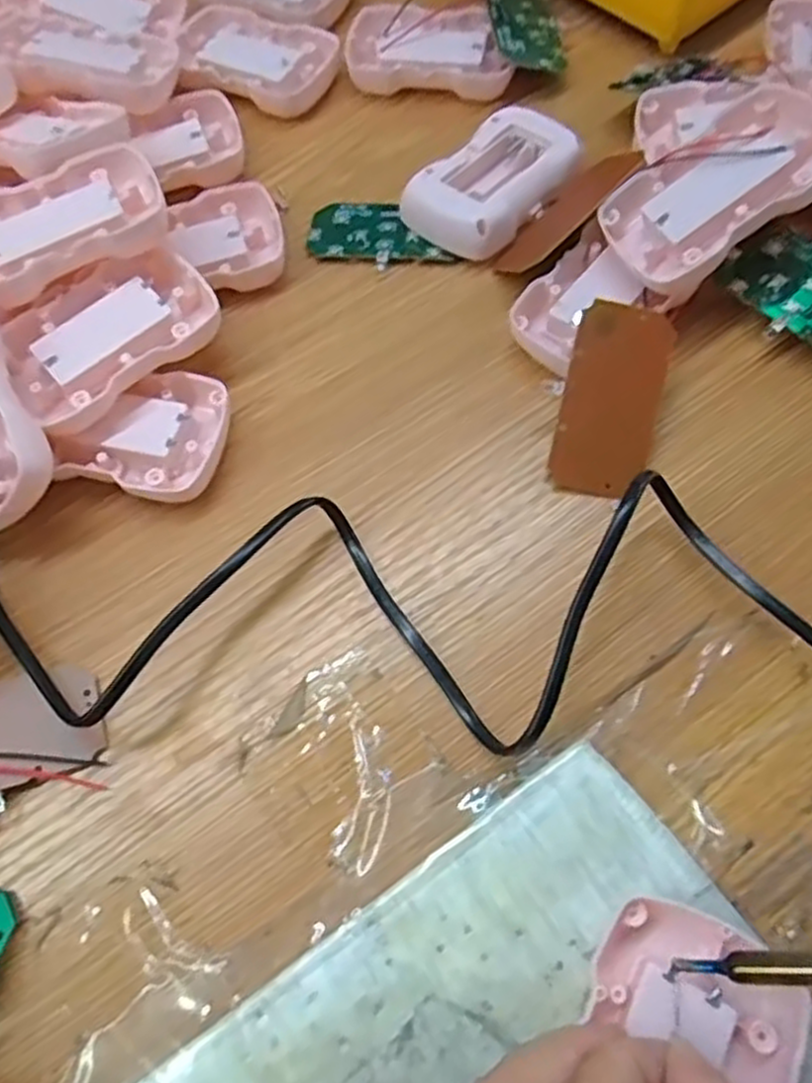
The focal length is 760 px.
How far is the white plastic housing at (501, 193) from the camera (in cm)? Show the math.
Edge pixels: (546, 115), (431, 244)
Physical span: about 8.0 cm
Span in the image = sqrt((546 - 431)^2 + (244 - 115)^2) = 173 px
Depth = focal length * physical span / span in the image = 760 * 8.0 / 173 = 35.1 cm
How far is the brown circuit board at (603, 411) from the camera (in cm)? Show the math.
Edge pixels: (632, 305), (591, 495)
Physical span: about 7.7 cm
Span in the image = sqrt((632 - 591)^2 + (495 - 305)^2) = 194 px
Depth = focal length * physical span / span in the image = 760 * 7.7 / 194 = 30.2 cm
